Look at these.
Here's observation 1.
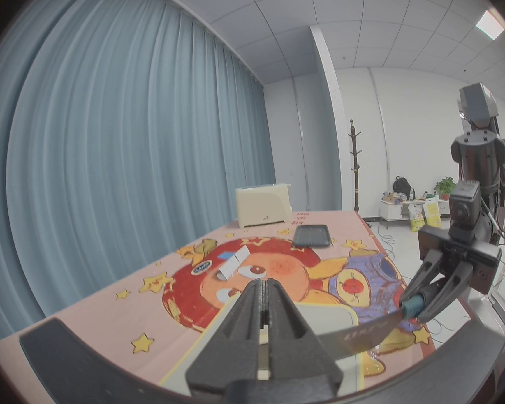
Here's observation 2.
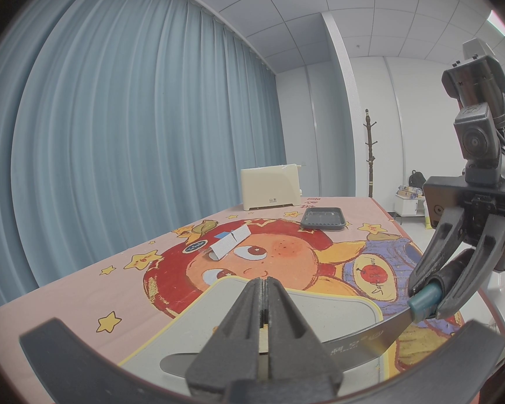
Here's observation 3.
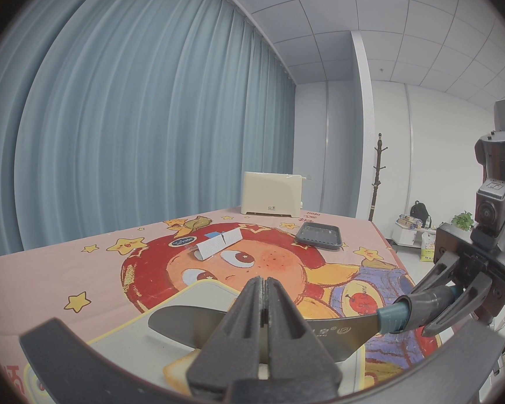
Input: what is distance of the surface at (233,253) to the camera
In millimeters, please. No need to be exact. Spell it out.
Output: two hundred seventy-one millimetres
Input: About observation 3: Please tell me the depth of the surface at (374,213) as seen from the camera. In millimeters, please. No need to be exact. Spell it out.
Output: two thousand sixty-six millimetres
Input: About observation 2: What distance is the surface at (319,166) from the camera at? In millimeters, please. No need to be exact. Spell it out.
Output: two thousand five hundred fifty-four millimetres
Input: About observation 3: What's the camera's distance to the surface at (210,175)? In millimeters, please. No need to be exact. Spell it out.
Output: one thousand two hundred two millimetres
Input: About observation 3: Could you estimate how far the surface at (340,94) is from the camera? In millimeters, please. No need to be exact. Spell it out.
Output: two thousand one hundred eighty-four millimetres
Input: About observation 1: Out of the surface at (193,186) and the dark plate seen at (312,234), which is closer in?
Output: the dark plate seen at (312,234)
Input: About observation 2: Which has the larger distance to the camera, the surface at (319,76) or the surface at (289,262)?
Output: the surface at (319,76)
